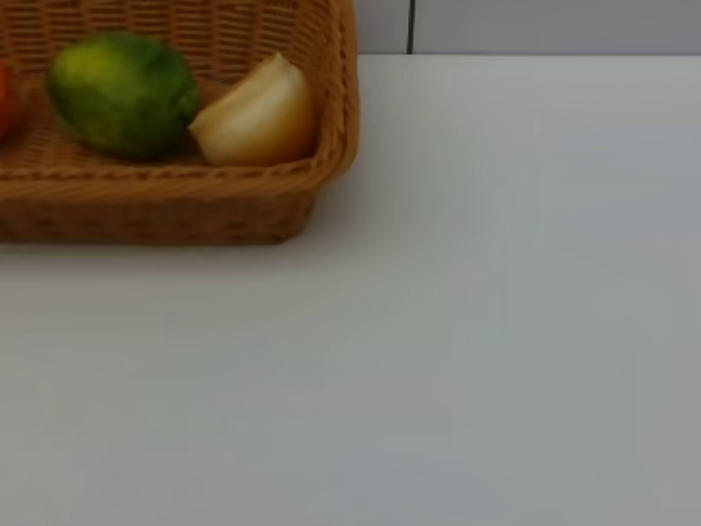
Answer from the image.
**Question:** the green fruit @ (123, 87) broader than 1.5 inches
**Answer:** yep

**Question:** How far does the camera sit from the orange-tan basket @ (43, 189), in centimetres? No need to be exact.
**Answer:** Estimated at 48 centimetres.

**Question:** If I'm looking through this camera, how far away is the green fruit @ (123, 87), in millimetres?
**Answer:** Depth: 534 millimetres.

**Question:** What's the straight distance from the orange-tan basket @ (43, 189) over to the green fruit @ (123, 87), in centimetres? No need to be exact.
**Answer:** Close to 8 centimetres.

